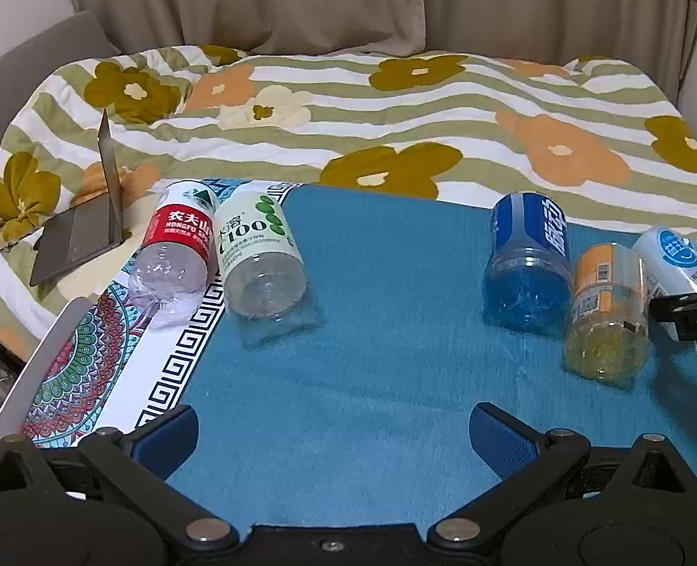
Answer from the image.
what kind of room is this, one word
Bedroom
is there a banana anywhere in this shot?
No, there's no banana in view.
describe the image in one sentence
Several labelled plastic bottles or bottle cups sit on a blue cloth in front of a black gripper, with a flowered striped bedspread and a laptop behind.
What's the straight distance from the teal mat at <371, 361> over to point <266, 176>? Tell me briefly.
59.3 centimetres
